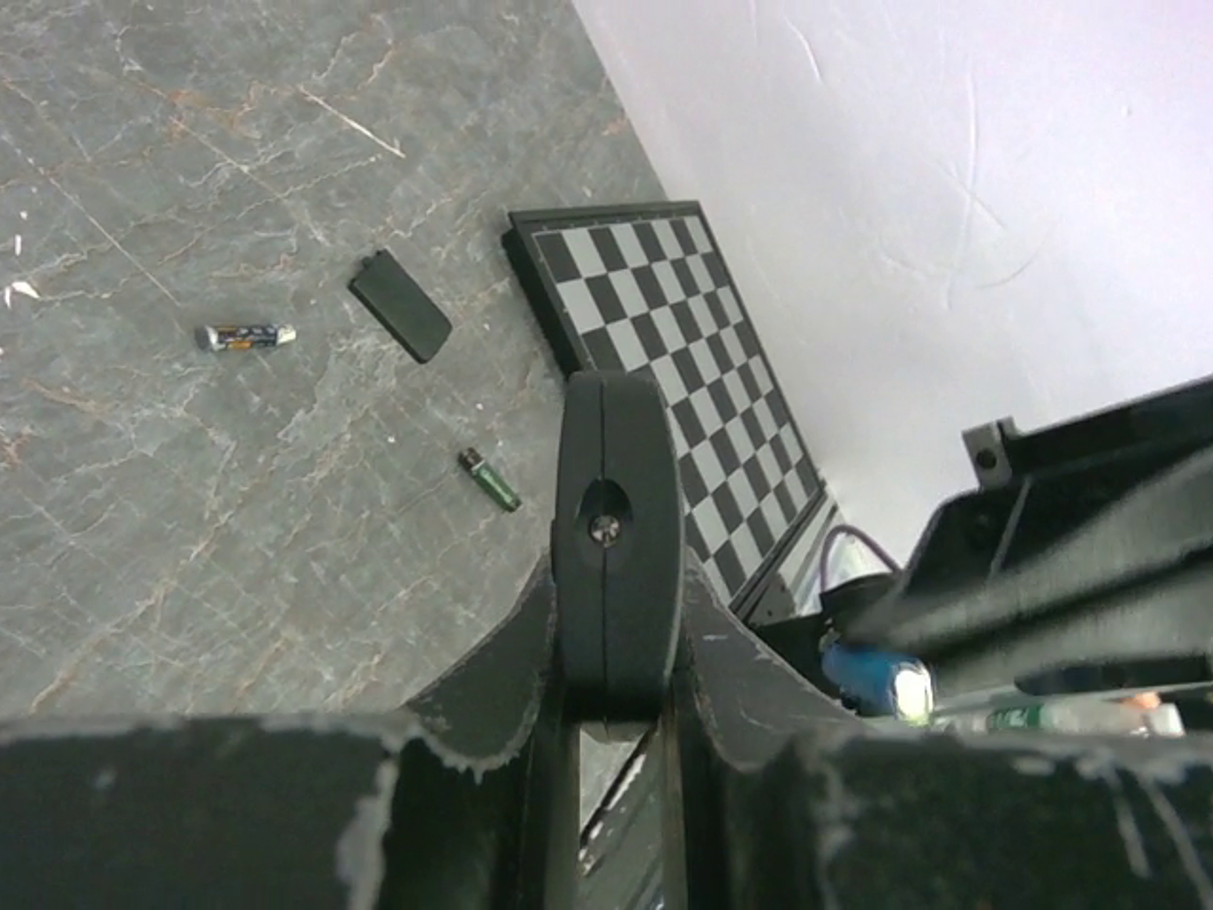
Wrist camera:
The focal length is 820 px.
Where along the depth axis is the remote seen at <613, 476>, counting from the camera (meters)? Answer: The camera is 0.086 m from the remote seen at <613, 476>.
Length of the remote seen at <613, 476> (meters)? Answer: Roughly 0.038 m.
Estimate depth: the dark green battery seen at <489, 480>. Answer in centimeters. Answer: Roughly 44.4 cm.
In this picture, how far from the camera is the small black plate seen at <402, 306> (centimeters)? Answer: Close to 43.5 cm.
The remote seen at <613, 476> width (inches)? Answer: Probably around 0.5 in.
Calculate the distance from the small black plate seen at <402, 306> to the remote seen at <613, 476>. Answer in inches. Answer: The distance is about 14.9 in.
